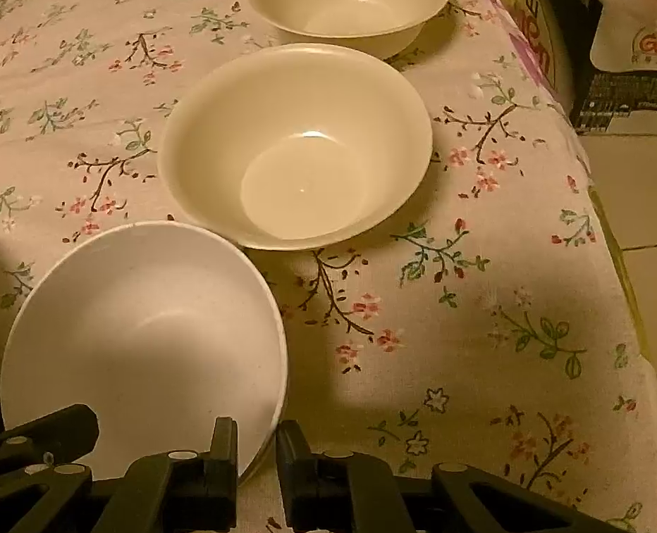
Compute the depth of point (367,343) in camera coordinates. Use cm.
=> Around 20.3 centimetres
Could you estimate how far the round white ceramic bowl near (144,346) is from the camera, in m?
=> Around 0.176 metres
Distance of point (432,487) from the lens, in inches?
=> Around 3.3 inches
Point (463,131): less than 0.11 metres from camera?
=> No
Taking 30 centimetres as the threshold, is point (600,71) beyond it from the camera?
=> Yes
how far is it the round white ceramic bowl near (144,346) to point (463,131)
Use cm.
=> Around 17.9 centimetres
